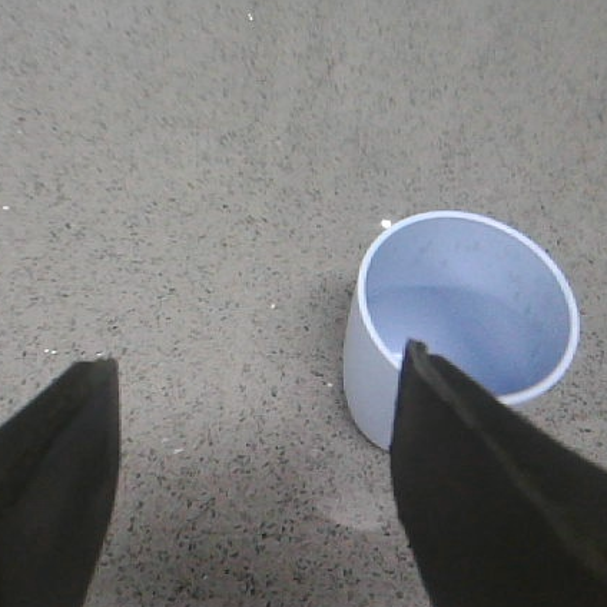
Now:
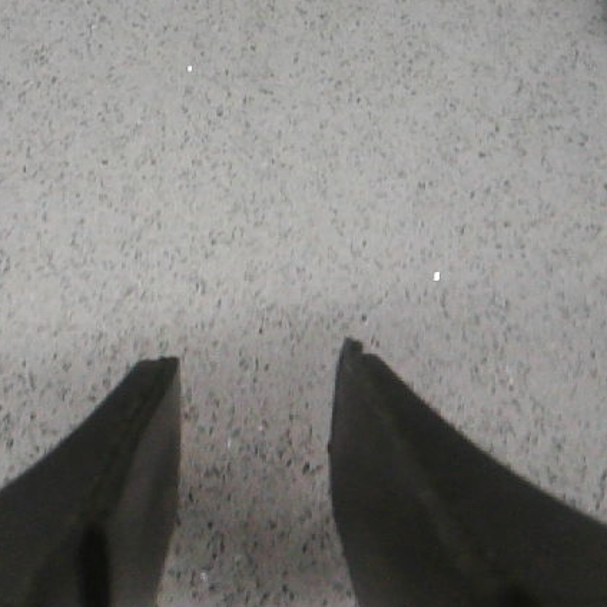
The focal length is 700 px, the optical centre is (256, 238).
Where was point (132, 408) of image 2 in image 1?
on the gripper
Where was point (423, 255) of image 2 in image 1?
hidden
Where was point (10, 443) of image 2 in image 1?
out of view
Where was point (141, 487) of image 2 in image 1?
on the gripper
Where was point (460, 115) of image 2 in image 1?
hidden
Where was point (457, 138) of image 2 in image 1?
hidden
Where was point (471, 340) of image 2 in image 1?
out of view
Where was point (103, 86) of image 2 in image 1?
[170, 361]
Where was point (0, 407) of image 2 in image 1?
out of view
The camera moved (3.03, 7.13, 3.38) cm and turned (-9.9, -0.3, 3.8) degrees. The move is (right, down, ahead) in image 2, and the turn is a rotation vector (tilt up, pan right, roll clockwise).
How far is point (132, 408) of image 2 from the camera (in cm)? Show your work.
Match in image 1: it moves with the camera, so can't triangulate
Estimated depth ~ 9.8 cm
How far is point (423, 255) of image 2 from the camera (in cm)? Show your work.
Match in image 1: hidden, so can't triangulate
Estimated depth ~ 28.7 cm
